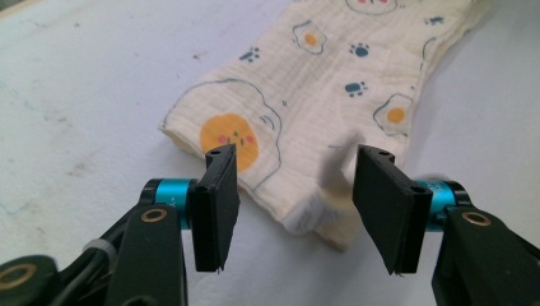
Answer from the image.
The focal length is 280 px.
(1) depth of the cloth @ column 319, row 96
A. 92 mm B. 43 mm C. 20 mm D. 198 mm
Solution: D.
(2) What is the distance between the camera and the point at column 231, row 152?
A. 241 mm B. 153 mm C. 97 mm
Solution: C.
(3) Looking at this photo, is the point at column 243, row 23 or the point at column 320, row 268 farther from where the picture was taken?
A. the point at column 320, row 268 B. the point at column 243, row 23
Solution: B.
(4) Is the point at column 517, row 152 farther from the camera than the point at column 343, row 54?
A. Yes B. No
Solution: B.
